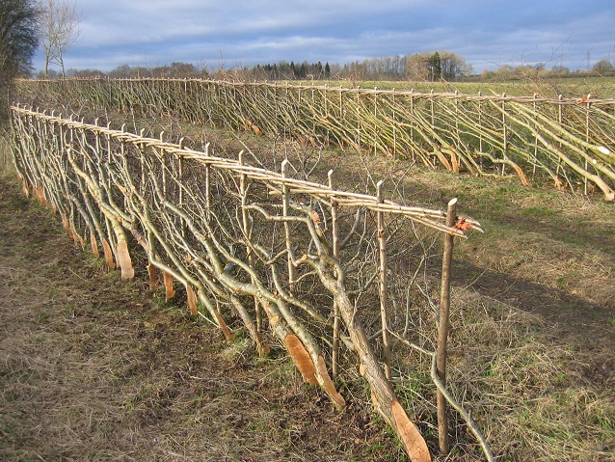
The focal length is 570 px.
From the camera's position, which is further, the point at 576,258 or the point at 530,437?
the point at 576,258

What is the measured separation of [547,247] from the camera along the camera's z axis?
5868 millimetres

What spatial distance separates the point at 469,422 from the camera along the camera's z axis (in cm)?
282

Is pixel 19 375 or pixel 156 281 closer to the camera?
pixel 19 375

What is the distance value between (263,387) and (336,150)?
9081 millimetres

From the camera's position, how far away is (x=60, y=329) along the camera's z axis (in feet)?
15.4

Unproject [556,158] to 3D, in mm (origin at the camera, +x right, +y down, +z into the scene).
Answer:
(3929, -1140, 8997)

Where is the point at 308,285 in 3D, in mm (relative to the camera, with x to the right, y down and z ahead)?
(11, 404, 4280)

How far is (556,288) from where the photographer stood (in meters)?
5.14

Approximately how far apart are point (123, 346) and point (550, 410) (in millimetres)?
3036

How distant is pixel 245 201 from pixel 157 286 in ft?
6.31

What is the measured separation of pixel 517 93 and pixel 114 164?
8.94 m

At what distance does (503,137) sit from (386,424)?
743 centimetres

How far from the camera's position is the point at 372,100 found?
11830 millimetres

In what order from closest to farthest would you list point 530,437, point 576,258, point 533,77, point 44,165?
point 530,437 → point 576,258 → point 44,165 → point 533,77

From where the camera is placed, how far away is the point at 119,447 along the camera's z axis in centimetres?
323

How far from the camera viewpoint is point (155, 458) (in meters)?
3.09

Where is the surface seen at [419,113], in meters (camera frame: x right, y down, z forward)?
(2.13, -2.23, 10.89)

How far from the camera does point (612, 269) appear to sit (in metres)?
5.15

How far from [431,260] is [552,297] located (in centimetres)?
126

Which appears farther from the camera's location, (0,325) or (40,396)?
(0,325)

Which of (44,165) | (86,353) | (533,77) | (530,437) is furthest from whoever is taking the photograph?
(533,77)

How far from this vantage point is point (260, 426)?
335cm
